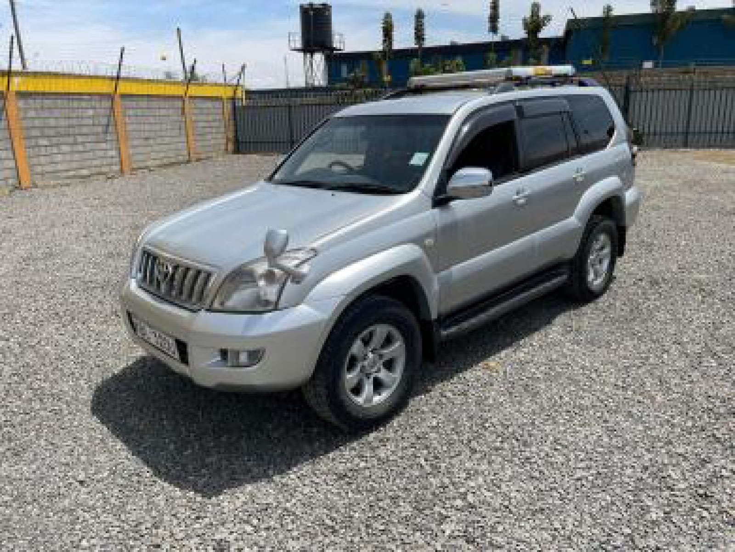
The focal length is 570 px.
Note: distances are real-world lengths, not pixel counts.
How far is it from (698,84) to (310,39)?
115 feet

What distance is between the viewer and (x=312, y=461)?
3.02m

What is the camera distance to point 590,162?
15.8ft

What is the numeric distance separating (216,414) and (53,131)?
14.2 m

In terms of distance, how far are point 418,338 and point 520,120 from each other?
190 cm

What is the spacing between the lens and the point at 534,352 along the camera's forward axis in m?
4.21

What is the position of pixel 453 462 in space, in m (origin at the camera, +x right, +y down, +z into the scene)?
(0.45, 0.97, 2.97)

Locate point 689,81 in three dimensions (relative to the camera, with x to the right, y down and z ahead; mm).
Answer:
(12982, -7839, 22969)

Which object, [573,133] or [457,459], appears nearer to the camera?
[457,459]

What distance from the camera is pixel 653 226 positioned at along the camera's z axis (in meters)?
8.25

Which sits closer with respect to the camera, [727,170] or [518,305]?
[518,305]

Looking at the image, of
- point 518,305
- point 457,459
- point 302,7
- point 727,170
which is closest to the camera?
point 457,459

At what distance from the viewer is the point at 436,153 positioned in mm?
3584

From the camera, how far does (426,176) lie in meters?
3.50

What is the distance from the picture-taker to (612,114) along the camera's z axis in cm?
531

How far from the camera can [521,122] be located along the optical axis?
165 inches

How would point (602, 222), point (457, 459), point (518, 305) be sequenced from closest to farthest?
point (457, 459)
point (518, 305)
point (602, 222)

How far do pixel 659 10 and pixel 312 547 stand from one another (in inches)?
1774

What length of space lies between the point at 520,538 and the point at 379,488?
0.70 metres

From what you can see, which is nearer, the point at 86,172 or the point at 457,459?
the point at 457,459

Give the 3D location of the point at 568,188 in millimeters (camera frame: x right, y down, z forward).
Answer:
(1603, -695, 4531)

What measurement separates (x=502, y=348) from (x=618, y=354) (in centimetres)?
82

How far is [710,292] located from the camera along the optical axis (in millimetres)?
5395
